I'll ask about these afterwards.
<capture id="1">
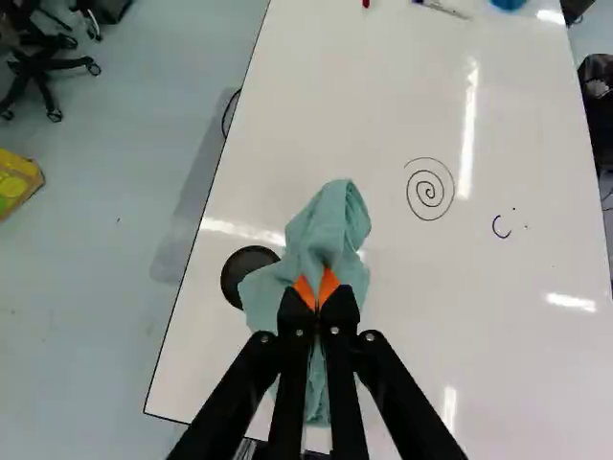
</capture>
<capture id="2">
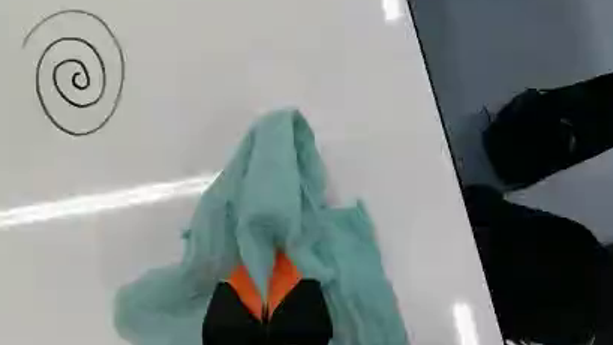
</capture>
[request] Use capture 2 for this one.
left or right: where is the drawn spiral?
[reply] left
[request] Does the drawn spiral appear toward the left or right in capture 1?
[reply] right
